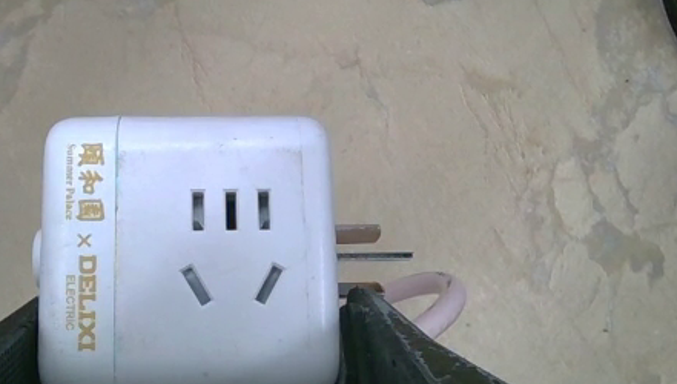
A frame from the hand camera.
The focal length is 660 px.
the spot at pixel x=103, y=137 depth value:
12.0 cm
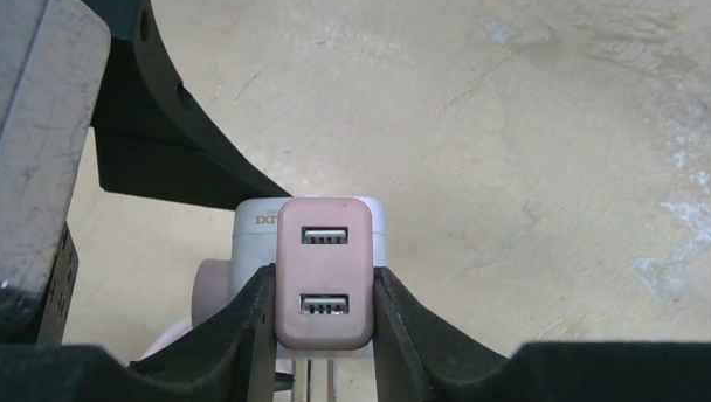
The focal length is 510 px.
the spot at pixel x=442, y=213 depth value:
31.6 cm
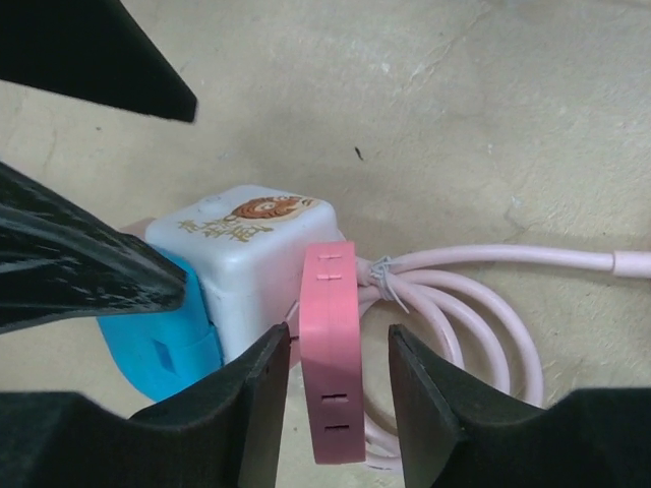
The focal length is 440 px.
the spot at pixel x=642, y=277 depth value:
16.2 cm
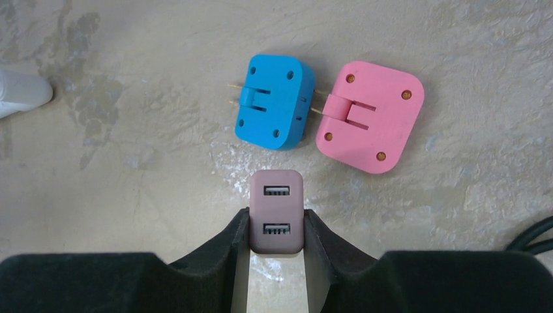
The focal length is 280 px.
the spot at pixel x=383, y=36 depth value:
18.7 cm
